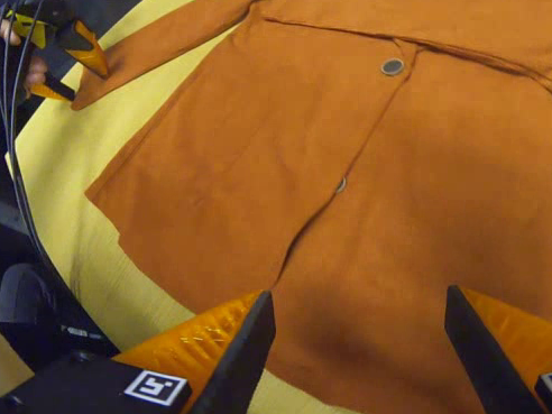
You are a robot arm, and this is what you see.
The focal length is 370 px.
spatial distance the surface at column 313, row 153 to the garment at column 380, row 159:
5.5 cm
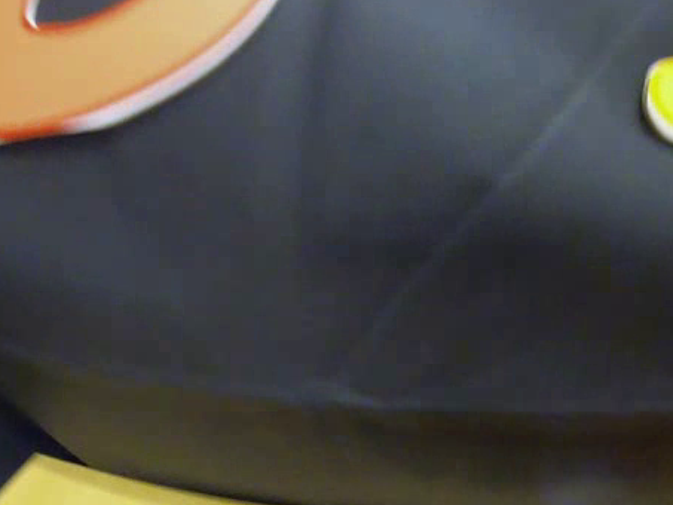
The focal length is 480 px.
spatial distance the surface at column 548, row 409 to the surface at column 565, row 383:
2.1 cm
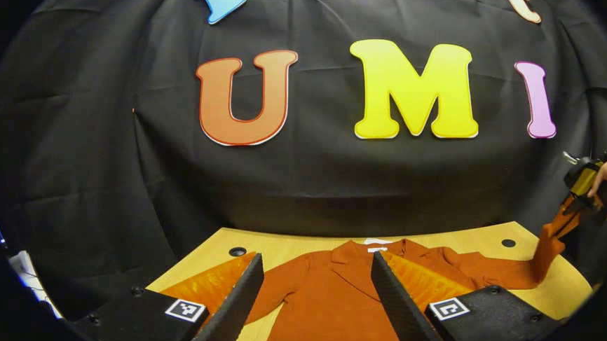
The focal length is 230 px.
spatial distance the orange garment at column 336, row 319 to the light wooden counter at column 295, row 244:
33.4 cm
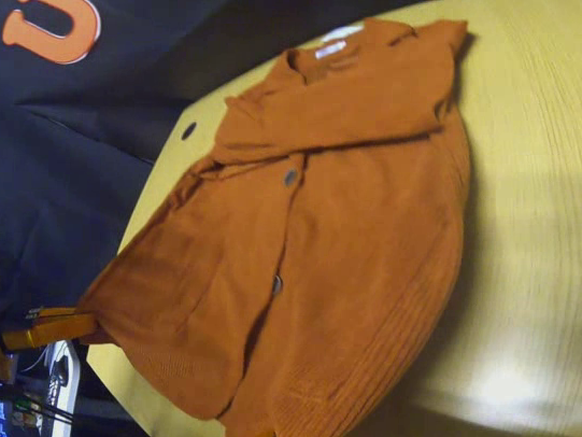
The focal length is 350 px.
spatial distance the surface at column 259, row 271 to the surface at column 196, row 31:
55.2 cm
